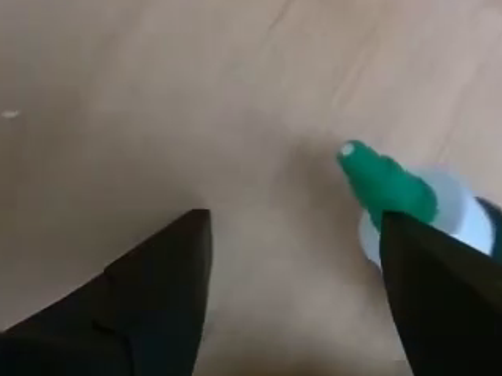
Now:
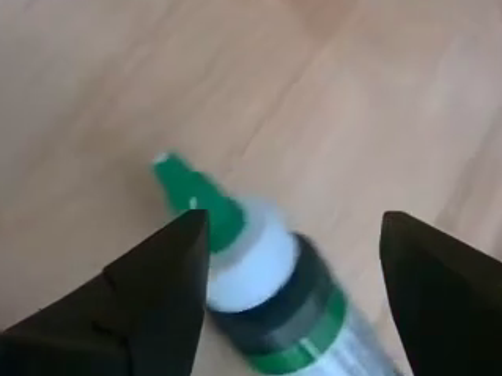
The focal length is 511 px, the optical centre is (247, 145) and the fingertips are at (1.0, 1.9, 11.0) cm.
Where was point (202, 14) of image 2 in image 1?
[408, 8]
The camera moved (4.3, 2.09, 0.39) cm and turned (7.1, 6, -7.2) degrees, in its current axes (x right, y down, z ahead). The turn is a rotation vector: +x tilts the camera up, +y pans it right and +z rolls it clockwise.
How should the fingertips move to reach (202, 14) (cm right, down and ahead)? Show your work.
Match in image 1: (408, 8)
Lens distortion: small
Corrected for the turn = (408, 8) rotated by (-7.1, -6, 7.2) degrees = (359, 93)
Parallax in x = 359 - 202 = 157 px
Pixels from centre = 359 - 247 = 112 px
Depth = (focal length × move right - pixels from centre × move ahead) / parallax = (511 × 4.3 - 112 × 0.39) / 157 = (2197.3 - 43.68) / 157 = 2153.62 / 157 = 13.7 cm
Right of the camera = (x - centre x) × depth / focal length = (202 - 247) × 13.7 / 511 = -1.2 cm
Down from the camera = (y - centre y) × depth / focal length = (14 - 145) × 13.7 / 511 = -3.5 cm
From the fingertips = (right, down, depth) - fingertips = (-1.2, -3.5, 13.7) - (1.0, 1.9, 11.0) = (-2.2, -5.4, 2.7) cm
Would the fingertips close on that exact spot? no
